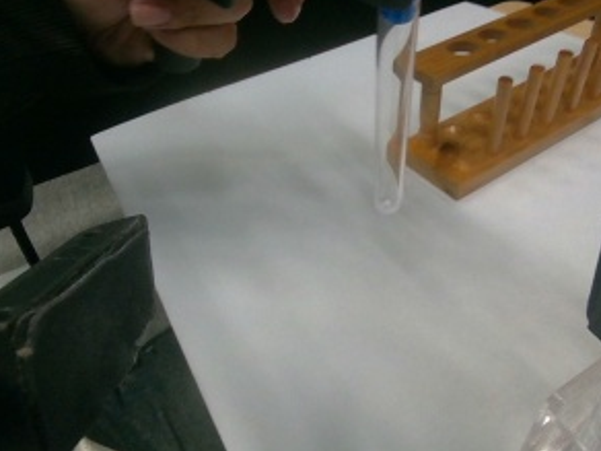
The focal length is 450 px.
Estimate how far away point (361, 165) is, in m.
0.362
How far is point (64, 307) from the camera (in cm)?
6.0
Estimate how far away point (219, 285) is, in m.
0.285
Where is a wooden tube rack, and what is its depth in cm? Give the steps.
Position in the image: (468, 147)
Edge pixels: (497, 21), (564, 137)
Span in pixels = sqrt((564 - 497)^2 + (137 - 21)^2) = 134 px
True span ≈ 10.5 cm
Depth = focal length * true span / span in pixels = 450 * 10.5 / 134 = 35.3 cm
